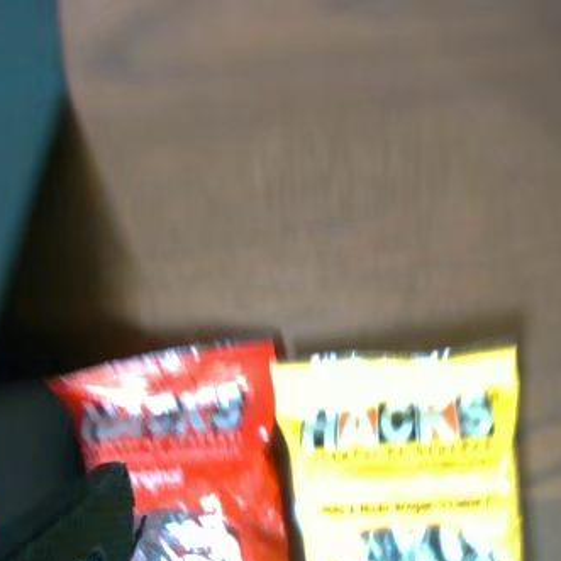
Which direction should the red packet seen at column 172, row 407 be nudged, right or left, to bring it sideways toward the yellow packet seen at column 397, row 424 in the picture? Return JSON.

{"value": "right"}

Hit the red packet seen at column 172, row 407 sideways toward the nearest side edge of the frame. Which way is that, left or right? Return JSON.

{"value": "left"}

